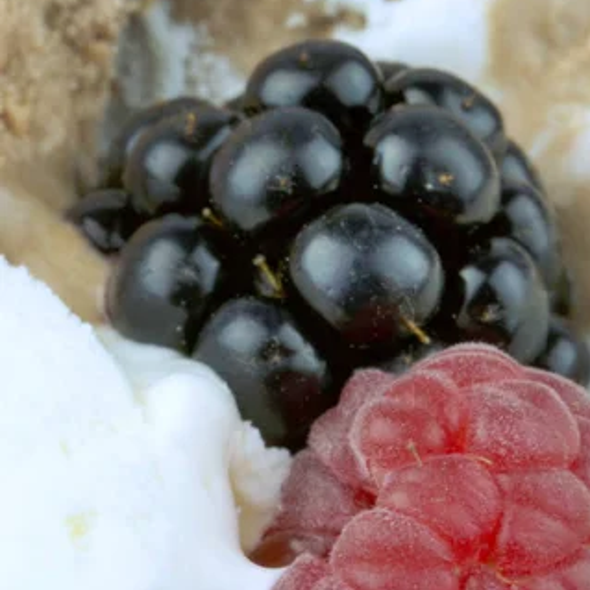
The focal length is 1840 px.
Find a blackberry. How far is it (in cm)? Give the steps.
Pixel: (328, 230)
Edges: (69, 215), (557, 241)
Apparent size = sqrt((557 - 69)^2 + (241 - 215)^2) = 489 px
True size: about 2.2 cm
Depth = focal length * true size / apparent size = 1840 * 2.2 / 489 = 8.3 cm
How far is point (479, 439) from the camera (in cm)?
7.1
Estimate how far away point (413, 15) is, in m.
0.10
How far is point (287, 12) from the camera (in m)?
0.10
